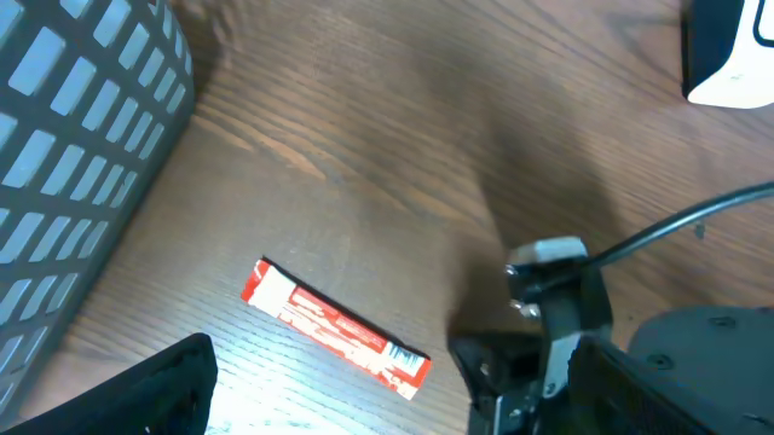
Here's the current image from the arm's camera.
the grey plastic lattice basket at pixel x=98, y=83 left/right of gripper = left
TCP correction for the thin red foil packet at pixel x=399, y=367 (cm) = 0.8 to the right, 17.4 down
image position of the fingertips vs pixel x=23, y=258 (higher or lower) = lower
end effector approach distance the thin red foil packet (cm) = 15.9
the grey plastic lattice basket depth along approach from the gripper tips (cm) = 13.3
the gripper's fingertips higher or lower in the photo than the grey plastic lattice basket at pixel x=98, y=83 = lower
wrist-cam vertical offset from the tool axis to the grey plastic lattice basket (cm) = 4.7 up
